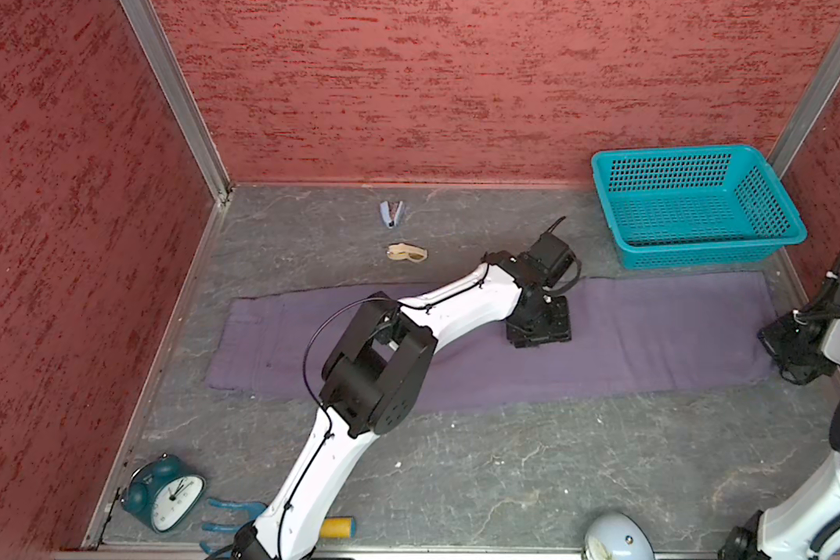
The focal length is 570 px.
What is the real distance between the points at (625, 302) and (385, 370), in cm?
62.6
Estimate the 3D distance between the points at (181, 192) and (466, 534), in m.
0.82
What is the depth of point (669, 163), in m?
1.19
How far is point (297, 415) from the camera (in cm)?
90.9
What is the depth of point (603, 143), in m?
1.18
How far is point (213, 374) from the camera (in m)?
0.93
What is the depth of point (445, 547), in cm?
79.6
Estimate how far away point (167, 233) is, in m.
1.07
